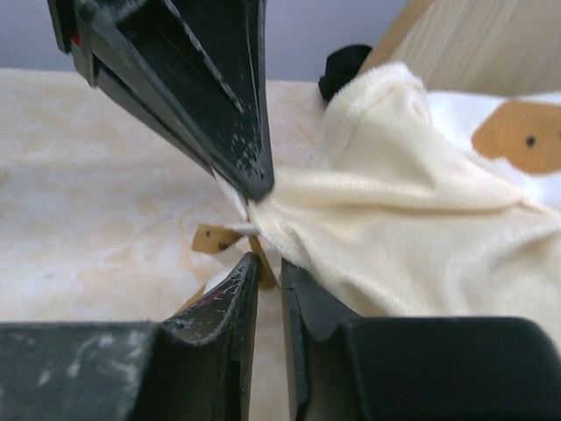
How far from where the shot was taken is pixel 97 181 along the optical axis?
0.960 ft

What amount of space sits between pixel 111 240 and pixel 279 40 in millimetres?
460

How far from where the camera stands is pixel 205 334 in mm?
66

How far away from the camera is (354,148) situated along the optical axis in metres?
0.136

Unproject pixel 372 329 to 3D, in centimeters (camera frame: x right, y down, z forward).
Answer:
(0.9, 1.1, 3.4)

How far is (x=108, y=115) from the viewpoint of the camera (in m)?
0.367

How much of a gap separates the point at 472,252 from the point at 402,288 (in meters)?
0.025

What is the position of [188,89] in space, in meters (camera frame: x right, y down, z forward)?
(-0.033, -0.044, 0.122)

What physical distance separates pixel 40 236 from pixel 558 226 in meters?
0.288

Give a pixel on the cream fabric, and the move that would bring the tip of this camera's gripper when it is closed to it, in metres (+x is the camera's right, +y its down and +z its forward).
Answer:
[412, 228], offset (0.048, -0.015, -0.034)

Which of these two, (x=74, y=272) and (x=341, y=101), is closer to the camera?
(x=341, y=101)

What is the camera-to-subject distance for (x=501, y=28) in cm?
15.3

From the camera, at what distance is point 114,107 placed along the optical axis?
381mm

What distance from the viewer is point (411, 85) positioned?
0.405ft

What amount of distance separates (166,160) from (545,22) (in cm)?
29.5

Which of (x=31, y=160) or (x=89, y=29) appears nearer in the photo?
(x=89, y=29)

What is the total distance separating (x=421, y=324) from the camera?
3.4 cm

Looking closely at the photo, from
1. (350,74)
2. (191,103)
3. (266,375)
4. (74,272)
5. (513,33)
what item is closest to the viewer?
(191,103)
